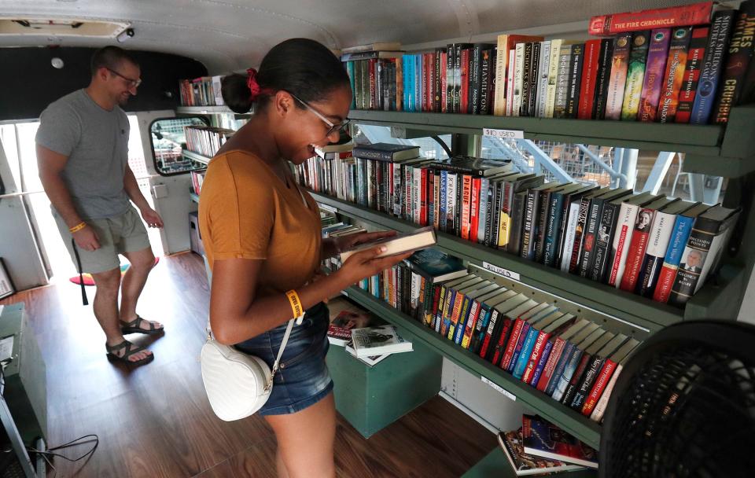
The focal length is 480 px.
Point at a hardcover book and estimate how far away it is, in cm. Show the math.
Position in the image: (554, 443)
Endpoints: (521, 427), (597, 463)
Span in the image = √((597 - 521)² + (463 - 427)²) = 84 px
True span ≈ 24.8 cm
Depth = focal length × true span / span in the image = 480 × 24.8 / 84 = 141.7 cm
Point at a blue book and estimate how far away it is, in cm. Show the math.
Position in the image: (712, 66)
Endpoints: (697, 123), (726, 10)
Span in the image = √((726 - 697)² + (123 - 10)²) = 117 px
True span ≈ 22.3 cm
Depth = focal length × true span / span in the image = 480 × 22.3 / 117 = 91.5 cm
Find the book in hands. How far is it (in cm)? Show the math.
Position in the image: (397, 243)
Endpoints: (340, 254), (434, 236)
Span in the image = √((434 - 340)² + (254 - 236)²) = 96 px
True span ≈ 24.0 cm
Depth = focal length × true span / span in the image = 480 × 24.0 / 96 = 120.0 cm
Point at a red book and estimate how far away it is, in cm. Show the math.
Position in the image: (691, 74)
Endpoints: (681, 122), (702, 27)
Span in the image = √((702 - 681)² + (122 - 27)²) = 97 px
True span ≈ 19.3 cm
Depth = focal length × true span / span in the image = 480 × 19.3 / 97 = 95.5 cm
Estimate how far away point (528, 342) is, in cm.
135.9
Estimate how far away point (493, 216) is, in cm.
137.5
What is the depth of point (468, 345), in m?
1.546
